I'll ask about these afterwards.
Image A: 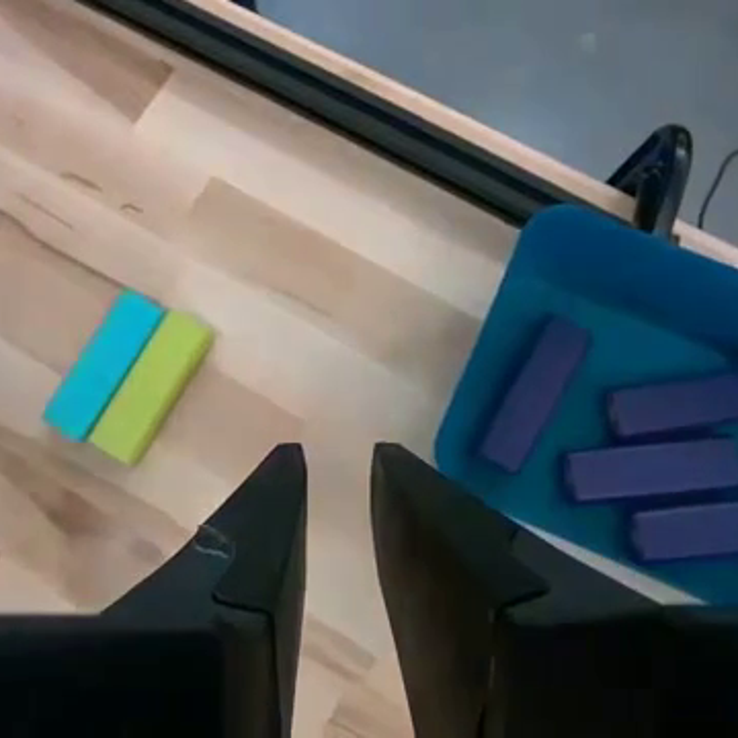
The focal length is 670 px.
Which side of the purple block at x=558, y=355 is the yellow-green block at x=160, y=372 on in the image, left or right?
left

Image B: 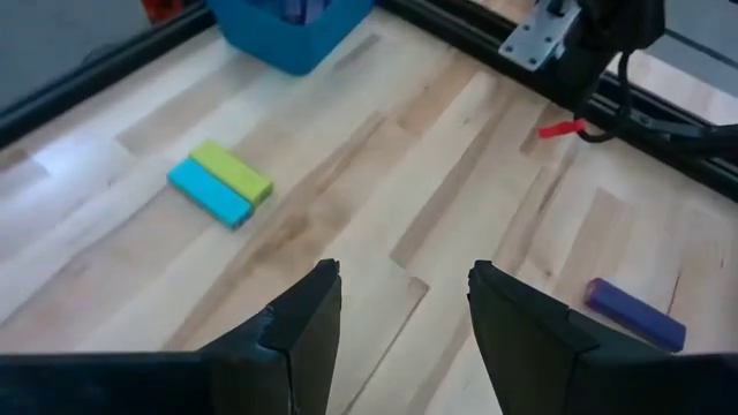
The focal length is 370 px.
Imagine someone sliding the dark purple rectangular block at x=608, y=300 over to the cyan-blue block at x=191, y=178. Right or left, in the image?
left

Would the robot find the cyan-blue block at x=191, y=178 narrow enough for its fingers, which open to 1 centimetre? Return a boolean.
false

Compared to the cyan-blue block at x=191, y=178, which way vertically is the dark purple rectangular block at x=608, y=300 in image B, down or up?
down

